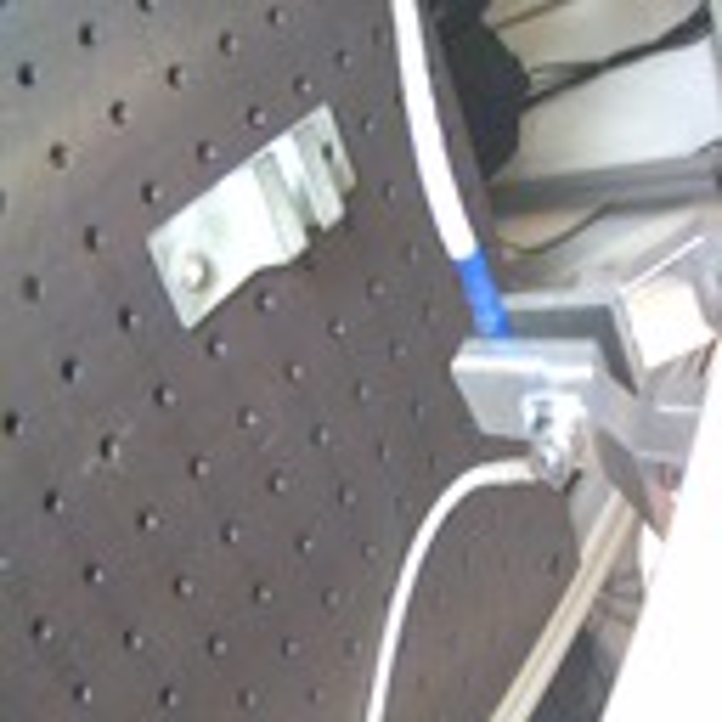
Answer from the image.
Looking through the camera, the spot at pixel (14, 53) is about 6.6in away.
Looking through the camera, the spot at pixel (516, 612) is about 13.0in away.
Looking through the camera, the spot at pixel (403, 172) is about 10.5in away.
